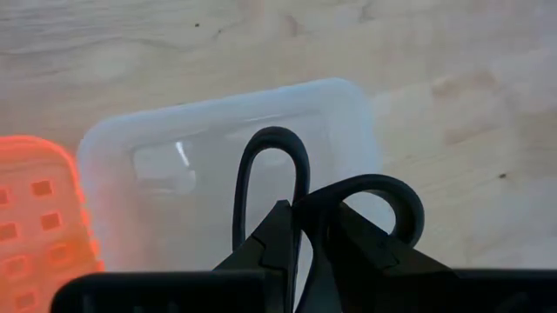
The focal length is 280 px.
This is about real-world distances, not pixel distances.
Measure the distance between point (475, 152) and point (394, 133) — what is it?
6.5 cm

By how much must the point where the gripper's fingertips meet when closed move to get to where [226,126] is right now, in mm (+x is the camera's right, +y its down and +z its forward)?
(-40, -37, 47)

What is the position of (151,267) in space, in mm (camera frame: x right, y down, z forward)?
(-69, 57, 149)

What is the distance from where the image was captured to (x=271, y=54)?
16.3 cm

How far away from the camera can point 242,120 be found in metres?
0.158

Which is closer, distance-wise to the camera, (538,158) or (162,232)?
(162,232)

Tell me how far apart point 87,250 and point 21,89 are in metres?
0.087

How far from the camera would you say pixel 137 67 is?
149 millimetres

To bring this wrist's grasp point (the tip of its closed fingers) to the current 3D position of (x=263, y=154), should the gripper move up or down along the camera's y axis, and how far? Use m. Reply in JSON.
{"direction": "up", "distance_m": 0.022}

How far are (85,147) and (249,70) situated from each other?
0.095 meters

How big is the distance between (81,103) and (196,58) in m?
0.063

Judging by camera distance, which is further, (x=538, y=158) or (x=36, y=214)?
(x=538, y=158)

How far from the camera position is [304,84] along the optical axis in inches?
6.56

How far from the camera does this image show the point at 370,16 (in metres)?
0.175

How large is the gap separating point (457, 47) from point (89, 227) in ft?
0.816

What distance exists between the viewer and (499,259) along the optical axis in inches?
7.86

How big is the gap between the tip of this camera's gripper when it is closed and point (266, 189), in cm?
7.5

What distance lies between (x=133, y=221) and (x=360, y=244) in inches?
4.89

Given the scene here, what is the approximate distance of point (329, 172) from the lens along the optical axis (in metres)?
0.168

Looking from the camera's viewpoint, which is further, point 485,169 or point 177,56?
point 485,169

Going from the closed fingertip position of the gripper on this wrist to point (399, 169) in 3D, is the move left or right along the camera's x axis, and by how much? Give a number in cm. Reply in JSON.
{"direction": "right", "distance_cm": 6.6}

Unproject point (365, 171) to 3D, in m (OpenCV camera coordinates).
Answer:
(0.052, 0.008, 0.173)

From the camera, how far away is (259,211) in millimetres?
183

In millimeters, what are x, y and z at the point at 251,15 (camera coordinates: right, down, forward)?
(-17, -83, 160)

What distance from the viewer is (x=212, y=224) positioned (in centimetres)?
15.5
